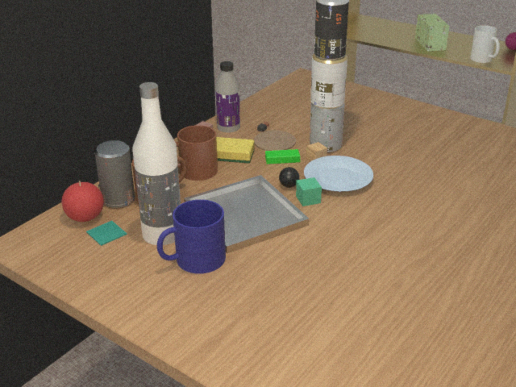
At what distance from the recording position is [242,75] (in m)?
3.824

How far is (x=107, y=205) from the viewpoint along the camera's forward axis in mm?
1424

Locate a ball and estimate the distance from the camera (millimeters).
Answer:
[289,176], 1461 millimeters

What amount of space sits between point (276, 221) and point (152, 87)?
0.365 metres

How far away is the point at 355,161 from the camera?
5.087ft

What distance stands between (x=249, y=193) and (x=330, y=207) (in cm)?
16.8

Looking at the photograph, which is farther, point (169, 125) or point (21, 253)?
point (169, 125)

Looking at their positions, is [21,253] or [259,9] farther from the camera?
[259,9]

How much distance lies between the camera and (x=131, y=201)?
143.2cm

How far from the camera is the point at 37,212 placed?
1.847 meters

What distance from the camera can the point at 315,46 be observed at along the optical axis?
1495 millimetres

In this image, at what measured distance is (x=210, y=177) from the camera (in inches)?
59.94

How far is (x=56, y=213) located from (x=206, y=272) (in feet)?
1.179

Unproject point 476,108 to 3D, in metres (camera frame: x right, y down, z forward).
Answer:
(1.057, -0.411, 3.474)

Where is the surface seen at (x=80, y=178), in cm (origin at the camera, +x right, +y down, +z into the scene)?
(-47.7, -4.0, 193.1)

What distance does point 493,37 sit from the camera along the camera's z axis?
229.8 cm

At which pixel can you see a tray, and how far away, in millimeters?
(253, 212), 1408 millimeters

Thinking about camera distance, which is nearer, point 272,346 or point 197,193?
point 272,346

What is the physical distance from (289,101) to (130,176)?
576 millimetres
